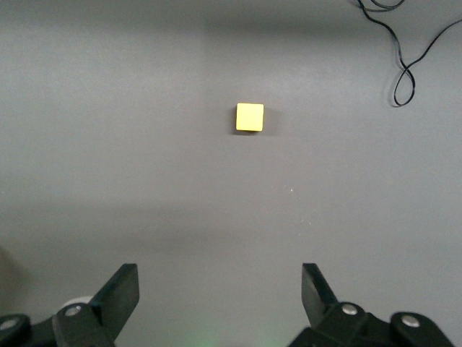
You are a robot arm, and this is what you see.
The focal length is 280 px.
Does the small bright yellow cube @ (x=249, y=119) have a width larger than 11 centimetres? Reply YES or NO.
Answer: NO
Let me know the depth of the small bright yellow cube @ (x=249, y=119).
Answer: Close to 53.3 centimetres.
